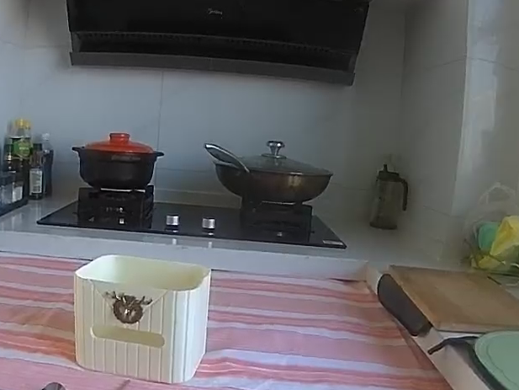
- To put the wooden cutting board at (x=457, y=301) dead centre, is aiming the camera a bit more to the left the correct fix?
- No.
- Which way should the red-lidded pot at (x=120, y=161) be pushed to move it toward the nearest side edge of the photo, left or right?
- Left.
- If an object sitting exactly at the photo's centre swapped places with the red-lidded pot at (x=120, y=161), which way would the red-lidded pot at (x=120, y=161) move, right or left?
- Right.
- If a hook dragged the wooden cutting board at (x=457, y=301) horizontally until it reached the nearer side edge of the picture, would it move left or right?
- Right.
